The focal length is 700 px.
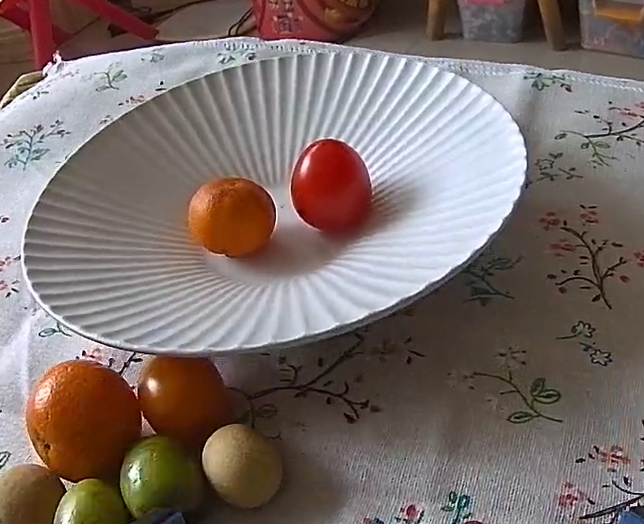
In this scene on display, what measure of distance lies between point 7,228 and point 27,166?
5.9 centimetres

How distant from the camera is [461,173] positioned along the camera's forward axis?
27.9 centimetres

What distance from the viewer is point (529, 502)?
0.632 feet

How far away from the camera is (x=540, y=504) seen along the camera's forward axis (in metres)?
0.19

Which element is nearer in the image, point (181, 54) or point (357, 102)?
point (357, 102)

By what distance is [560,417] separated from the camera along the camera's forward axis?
214mm

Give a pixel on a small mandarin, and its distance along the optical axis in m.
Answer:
(232, 218), 0.282 m

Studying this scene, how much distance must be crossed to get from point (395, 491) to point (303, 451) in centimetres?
3.4

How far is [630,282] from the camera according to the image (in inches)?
10.16

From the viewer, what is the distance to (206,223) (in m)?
0.28

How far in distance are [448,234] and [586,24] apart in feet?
3.35

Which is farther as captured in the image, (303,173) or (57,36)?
(57,36)

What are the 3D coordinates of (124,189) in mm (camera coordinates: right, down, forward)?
(-92, -35, 319)

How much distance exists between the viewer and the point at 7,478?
0.21m

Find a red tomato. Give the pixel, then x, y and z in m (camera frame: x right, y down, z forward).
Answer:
(330,185), at (0.003, -0.031, 0.282)

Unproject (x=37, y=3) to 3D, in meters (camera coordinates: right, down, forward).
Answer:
(-0.544, -0.498, 1.191)

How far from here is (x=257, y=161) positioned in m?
0.34

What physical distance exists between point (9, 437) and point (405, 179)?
19.4cm

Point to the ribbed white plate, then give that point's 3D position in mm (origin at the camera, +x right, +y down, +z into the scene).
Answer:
[126,239], at (-84, -11, 295)

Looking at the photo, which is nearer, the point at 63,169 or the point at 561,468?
the point at 561,468
